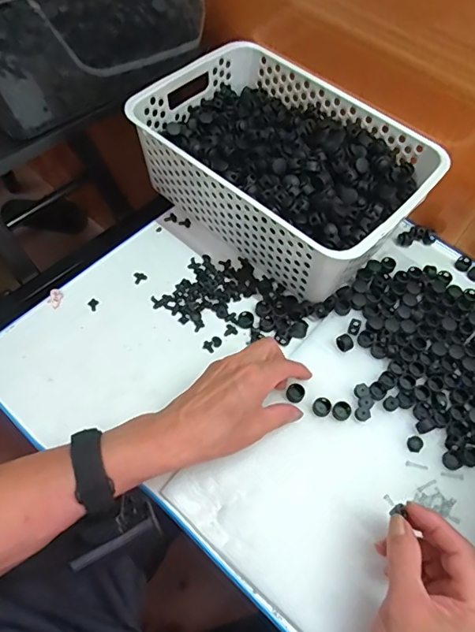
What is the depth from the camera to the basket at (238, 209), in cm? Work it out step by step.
Edges: (159, 80), (387, 241)
True size across the line of sight ≈ 32.3 cm
Size in pixels = sqrt((387 - 159)^2 + (241 - 80)^2) = 279 px
Focal length ≈ 480 px
Distance = focal length * true size / size in pixels = 480 * 32.3 / 279 = 55.6 cm
